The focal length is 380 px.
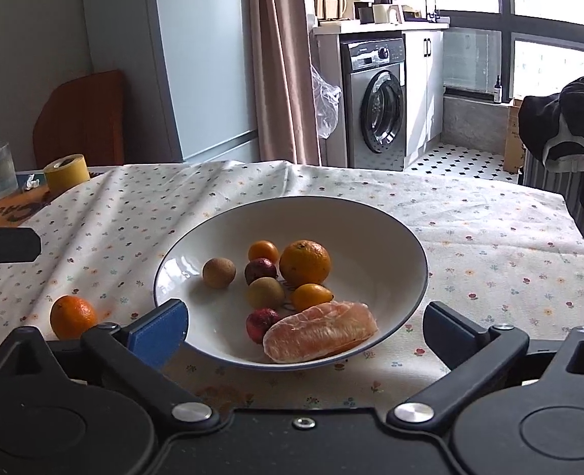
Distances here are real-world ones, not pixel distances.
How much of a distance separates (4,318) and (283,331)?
0.963 feet

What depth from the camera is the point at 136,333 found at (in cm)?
9.8

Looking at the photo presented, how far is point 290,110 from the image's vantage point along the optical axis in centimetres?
126.8

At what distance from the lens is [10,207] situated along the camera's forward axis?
0.554m

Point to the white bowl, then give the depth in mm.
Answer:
(290, 279), 295 mm

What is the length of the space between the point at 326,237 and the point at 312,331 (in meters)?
0.126

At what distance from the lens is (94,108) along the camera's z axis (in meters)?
1.062

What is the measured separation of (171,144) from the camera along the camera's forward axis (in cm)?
107.2

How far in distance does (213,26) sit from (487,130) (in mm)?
2115

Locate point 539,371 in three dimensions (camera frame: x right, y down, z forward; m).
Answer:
(0.061, 0.035, 0.075)

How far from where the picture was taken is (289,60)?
3.987 feet

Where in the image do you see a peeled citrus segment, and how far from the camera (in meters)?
(321,332), 0.237 meters

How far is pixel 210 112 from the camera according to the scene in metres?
1.120

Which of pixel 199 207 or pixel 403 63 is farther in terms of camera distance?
pixel 403 63

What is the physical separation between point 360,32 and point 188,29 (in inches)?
37.31

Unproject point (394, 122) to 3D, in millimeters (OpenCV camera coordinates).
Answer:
(569, -634, 1980)

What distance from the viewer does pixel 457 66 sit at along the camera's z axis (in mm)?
2430

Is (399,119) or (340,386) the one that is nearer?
(340,386)

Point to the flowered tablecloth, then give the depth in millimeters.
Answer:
[496,253], 318 millimeters

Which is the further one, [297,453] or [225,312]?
[225,312]
